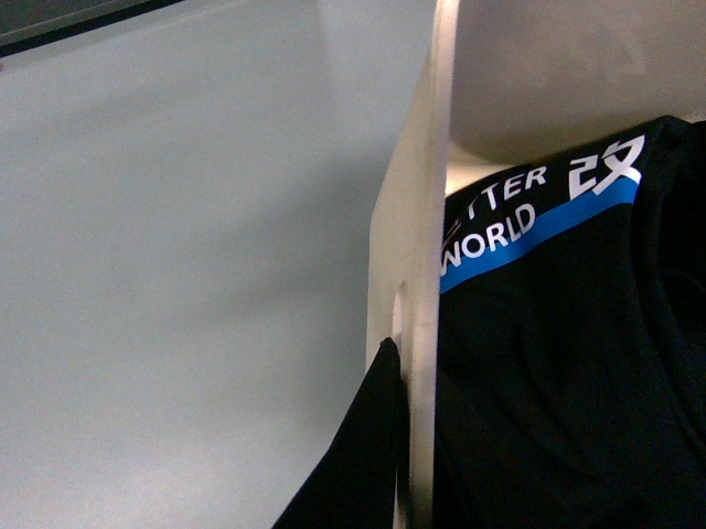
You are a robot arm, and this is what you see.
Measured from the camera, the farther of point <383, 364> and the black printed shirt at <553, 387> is the black printed shirt at <553, 387>.
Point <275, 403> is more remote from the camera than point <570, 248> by 6.5 inches.
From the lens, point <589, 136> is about 8.9 inches away.
